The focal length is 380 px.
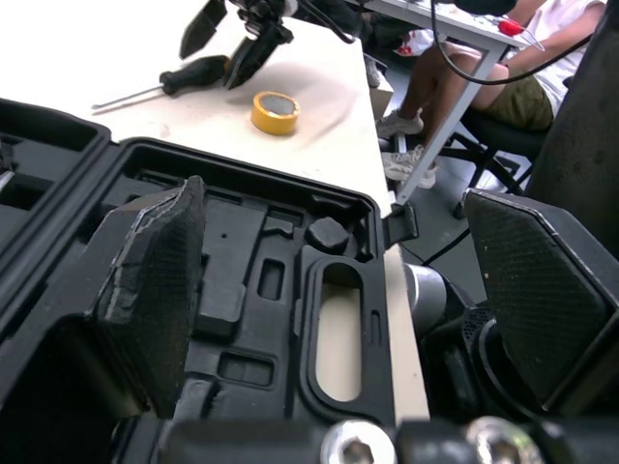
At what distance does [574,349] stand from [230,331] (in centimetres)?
16.5

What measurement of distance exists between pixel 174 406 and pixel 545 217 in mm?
80

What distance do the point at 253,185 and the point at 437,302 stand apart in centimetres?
22.2

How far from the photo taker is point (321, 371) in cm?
20.6

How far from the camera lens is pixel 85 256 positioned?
0.06 m

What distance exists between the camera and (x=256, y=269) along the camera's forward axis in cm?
23.9

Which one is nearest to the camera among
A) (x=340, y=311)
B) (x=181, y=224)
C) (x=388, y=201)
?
(x=181, y=224)

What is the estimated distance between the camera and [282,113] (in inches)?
14.95

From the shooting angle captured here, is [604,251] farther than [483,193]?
No

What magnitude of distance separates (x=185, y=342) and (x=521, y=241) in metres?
0.07

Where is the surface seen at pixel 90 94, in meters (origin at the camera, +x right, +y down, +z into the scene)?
(-0.210, -0.131, 0.359)

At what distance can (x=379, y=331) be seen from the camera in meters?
0.21

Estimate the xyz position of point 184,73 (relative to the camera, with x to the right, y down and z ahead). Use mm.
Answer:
(-127, -160, 383)

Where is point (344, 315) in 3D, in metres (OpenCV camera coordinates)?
(0.022, 0.052, 0.235)

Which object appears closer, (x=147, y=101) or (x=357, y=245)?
(x=357, y=245)

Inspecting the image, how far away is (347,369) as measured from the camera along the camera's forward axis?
0.687 ft

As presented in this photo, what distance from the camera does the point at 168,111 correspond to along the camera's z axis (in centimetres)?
36.9

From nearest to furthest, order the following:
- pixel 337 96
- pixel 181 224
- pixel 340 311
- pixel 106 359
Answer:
pixel 106 359 < pixel 181 224 < pixel 340 311 < pixel 337 96

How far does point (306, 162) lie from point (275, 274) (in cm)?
15.3

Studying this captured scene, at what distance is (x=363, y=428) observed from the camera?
0.169 feet

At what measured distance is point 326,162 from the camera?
1.221ft

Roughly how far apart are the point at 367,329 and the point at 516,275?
14.0 cm

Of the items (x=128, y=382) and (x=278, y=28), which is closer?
(x=128, y=382)
